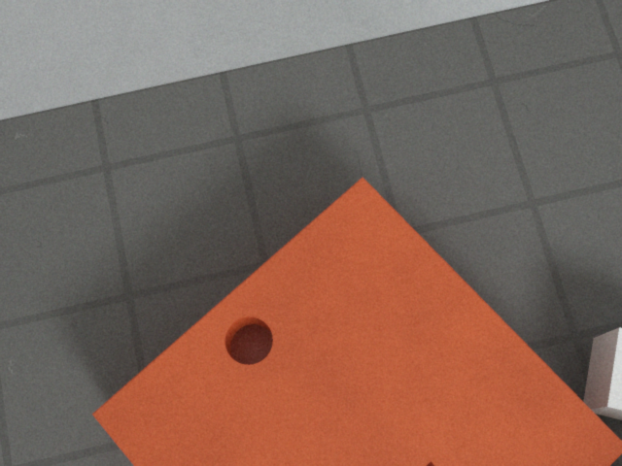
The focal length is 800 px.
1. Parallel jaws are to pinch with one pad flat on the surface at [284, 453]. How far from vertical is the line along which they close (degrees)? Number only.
0
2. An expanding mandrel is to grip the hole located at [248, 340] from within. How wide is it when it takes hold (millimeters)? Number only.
16
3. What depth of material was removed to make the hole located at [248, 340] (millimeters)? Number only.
17
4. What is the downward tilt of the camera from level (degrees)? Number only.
75
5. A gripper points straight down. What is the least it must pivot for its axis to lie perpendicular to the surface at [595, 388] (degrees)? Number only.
90
